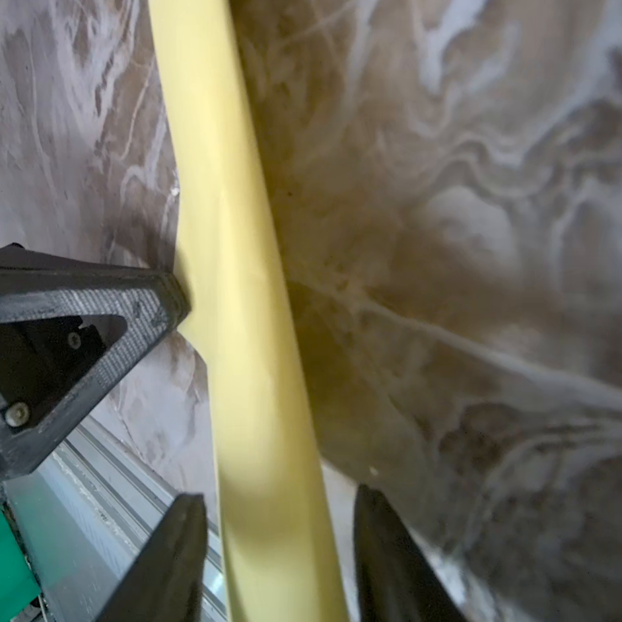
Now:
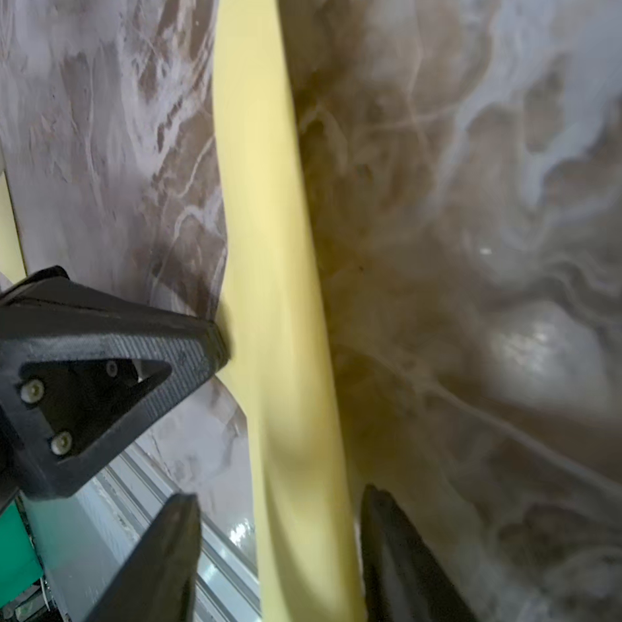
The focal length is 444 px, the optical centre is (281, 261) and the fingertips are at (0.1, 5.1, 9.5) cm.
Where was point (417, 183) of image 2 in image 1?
[330, 90]
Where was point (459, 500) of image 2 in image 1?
[400, 418]
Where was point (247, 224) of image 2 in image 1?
[194, 153]
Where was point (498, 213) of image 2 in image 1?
[405, 104]
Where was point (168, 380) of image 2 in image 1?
[125, 336]
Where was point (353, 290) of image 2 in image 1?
[285, 218]
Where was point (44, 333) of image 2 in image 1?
out of view
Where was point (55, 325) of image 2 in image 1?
[0, 285]
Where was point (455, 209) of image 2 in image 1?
[366, 109]
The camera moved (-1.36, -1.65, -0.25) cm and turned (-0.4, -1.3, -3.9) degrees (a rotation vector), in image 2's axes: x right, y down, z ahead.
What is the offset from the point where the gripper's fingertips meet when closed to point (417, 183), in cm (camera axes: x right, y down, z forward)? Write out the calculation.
Same point in image 1: (330, 90)
Lens distortion: small
Without the rotation = (330, 90) rotated by (0.4, 1.3, 3.9) degrees = (352, 90)
Parallax in y = 90 - 183 = -93 px
Pixels from centre = 90 - 261 = -171 px
Depth = (focal length · move down - pixels from centre · move ahead) / parallax = (444 · (-1.65) - (-171) · (-0.25)) / (-93) = (-732.6 - 42.75) / (-93) = -775.35 / (-93) = 8.3 cm
Right of the camera = (x - centre x) · depth / focal length = (417 - 281) · 8.3 / 444 = 2.5 cm
Down from the camera = (y - centre y) · depth / focal length = (183 - 261) · 8.3 / 444 = -1.5 cm
Offset = (right, down, depth) - fingertips = (2.5, -1.5, 8.3) - (0.1, 5.1, 9.5) = (2.4, -6.6, -1.2) cm
If I closed now, would that point be between the fingertips? no
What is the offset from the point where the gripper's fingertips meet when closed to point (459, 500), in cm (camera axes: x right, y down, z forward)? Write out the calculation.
Same point in image 1: (400, 418)
Lens distortion: small
Without the rotation = (400, 418) rotated by (0.4, 1.3, 3.9) degrees = (400, 424)
Parallax in y = 424 - 500 = -76 px
Pixels from centre = 424 - 261 = 163 px
Depth = (focal length · move down - pixels from centre · move ahead) / parallax = (444 · (-1.65) - 163 · (-0.25)) / (-76) = (-732.6 - (-40.75)) / (-76) = -691.85 / (-76) = 9.1 cm
Right of the camera ≈ 3.7 cm
Down from the camera ≈ 4.6 cm
Offset = (right, down, depth) - fingertips = (3.7, 4.6, 9.1) - (0.1, 5.1, 9.5) = (3.6, -0.5, -0.4) cm
If I closed now, would that point be between the fingertips? maybe
